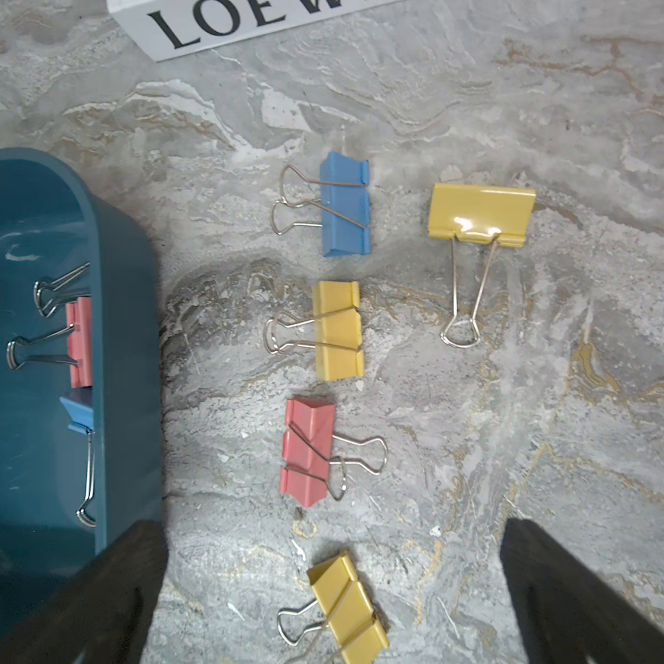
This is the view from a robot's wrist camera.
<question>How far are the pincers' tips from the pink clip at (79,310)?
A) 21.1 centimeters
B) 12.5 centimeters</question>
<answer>A)</answer>
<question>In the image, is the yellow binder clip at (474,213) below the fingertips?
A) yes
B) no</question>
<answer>B)</answer>
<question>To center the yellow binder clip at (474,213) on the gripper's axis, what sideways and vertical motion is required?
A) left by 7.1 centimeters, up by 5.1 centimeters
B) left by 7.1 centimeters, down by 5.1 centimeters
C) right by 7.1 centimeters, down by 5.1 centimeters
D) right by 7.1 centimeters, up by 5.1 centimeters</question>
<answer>D)</answer>
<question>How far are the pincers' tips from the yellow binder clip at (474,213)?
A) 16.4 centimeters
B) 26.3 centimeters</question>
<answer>A)</answer>
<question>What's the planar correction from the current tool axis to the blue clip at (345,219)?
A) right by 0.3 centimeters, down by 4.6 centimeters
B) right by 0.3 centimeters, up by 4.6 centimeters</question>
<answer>B)</answer>
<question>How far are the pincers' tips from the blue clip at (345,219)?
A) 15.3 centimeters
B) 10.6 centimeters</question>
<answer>A)</answer>
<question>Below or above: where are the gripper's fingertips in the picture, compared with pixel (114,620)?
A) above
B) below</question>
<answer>A)</answer>
